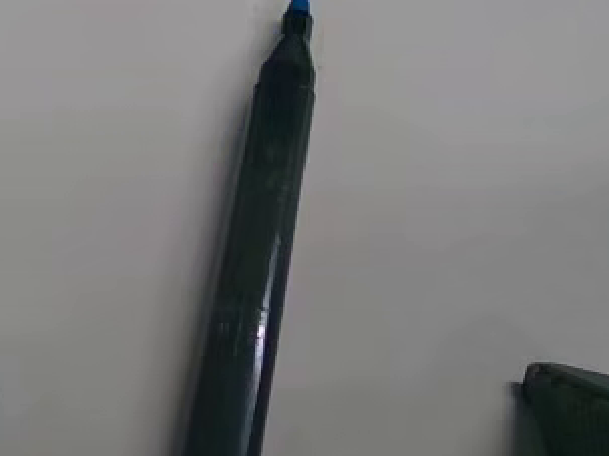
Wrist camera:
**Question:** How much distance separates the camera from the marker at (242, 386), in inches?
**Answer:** 3.6

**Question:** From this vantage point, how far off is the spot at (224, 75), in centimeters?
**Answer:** 12.4

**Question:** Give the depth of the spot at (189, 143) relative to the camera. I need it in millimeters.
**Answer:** 117

